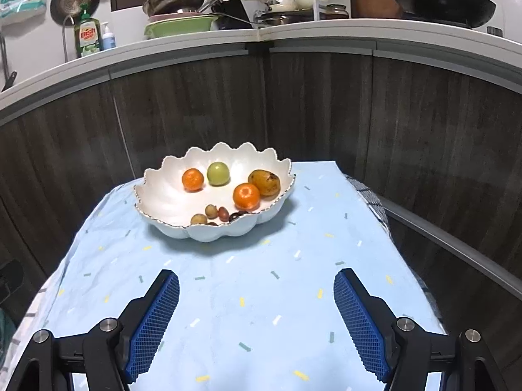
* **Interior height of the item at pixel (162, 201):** 0.059 m
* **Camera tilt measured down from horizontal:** 32 degrees
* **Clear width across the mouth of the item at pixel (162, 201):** 0.265 m
